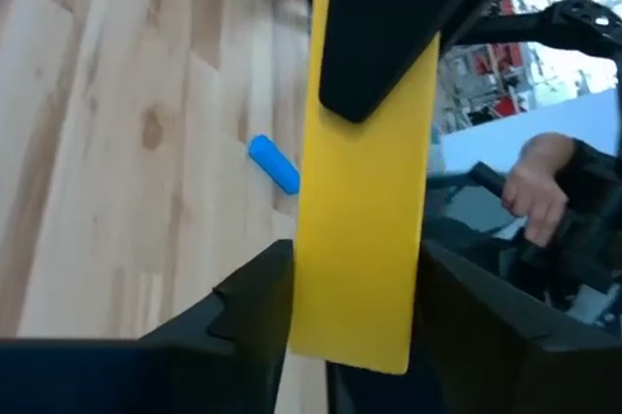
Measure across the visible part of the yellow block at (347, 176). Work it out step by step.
Real size ≈ 3.0 cm
Edges: (300, 173), (424, 183)
Size in the image = √((424 − 300)² + (183 − 173)²) = 124 px
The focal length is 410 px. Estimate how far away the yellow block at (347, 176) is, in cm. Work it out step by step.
Distance from the camera = focal length × real size / size in the image = 410 × 3.0 / 124 = 9.9 cm
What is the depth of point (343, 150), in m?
0.10
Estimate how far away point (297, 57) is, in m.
0.57
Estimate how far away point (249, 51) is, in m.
0.47
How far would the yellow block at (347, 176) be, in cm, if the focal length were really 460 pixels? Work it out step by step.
Distance from the camera = focal length × real size / size in the image = 460 × 3.0 / 124 = 11.1 cm
